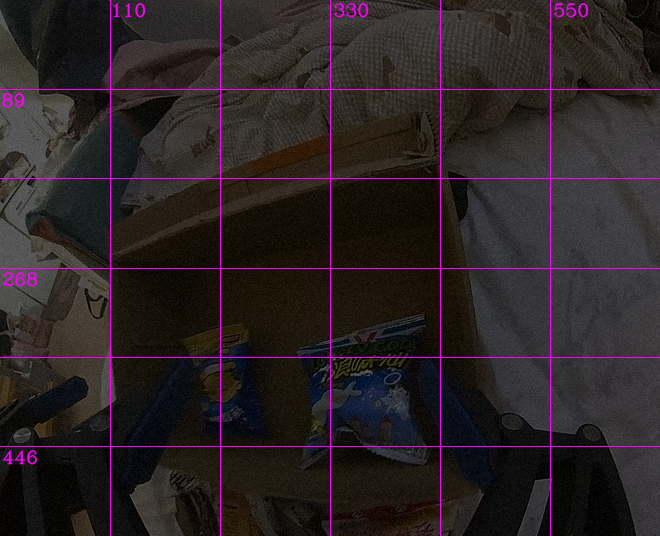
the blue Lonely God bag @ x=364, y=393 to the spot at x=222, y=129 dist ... 54.4 cm
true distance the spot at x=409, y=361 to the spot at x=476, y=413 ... 12.9 cm
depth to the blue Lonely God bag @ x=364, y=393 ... 18.8 cm
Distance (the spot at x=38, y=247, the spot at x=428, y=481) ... 109.0 cm
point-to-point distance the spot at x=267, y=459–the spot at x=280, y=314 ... 12.9 cm
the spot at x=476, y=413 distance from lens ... 7.6 cm
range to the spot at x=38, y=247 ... 65.0 cm
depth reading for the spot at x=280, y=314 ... 28.1 cm
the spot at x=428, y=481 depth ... 14.6 cm
